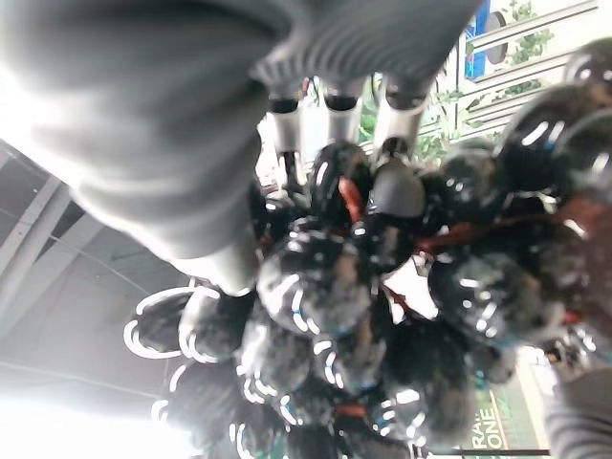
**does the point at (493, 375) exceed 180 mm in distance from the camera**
no

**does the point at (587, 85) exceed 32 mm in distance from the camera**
yes

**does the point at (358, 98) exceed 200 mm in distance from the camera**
no

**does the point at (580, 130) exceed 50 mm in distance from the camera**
yes

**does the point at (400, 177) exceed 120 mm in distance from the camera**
no

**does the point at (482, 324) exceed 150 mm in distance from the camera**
no

